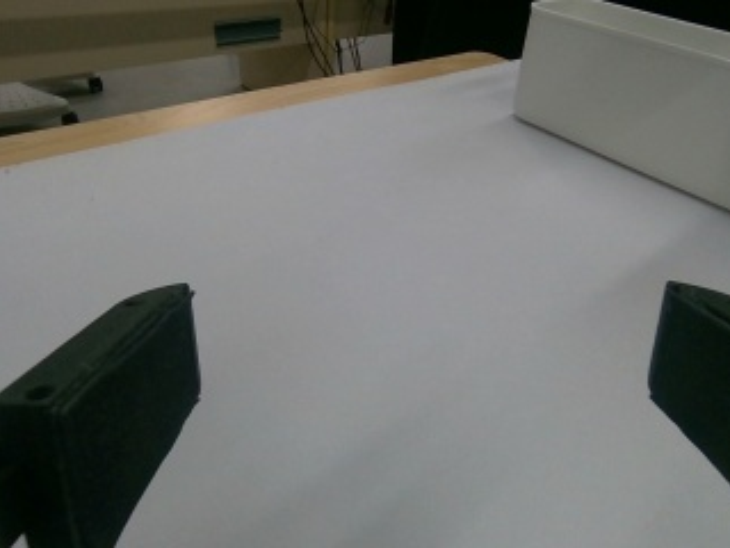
If I'm looking through this camera, how far away is the long white bin at x=690, y=117 (cm)? -> 34.3 centimeters.
If I'm looking through this camera, how far away is the spot at pixel x=724, y=373 (cm)? -> 7.8 centimeters.
If I'm looking through this camera, how far away is the spot at pixel x=261, y=71 (cm)? -> 196.3 centimeters.
If I'm looking through this camera, how far away is the spot at pixel x=573, y=309 (cm)? -> 25.9 centimeters.
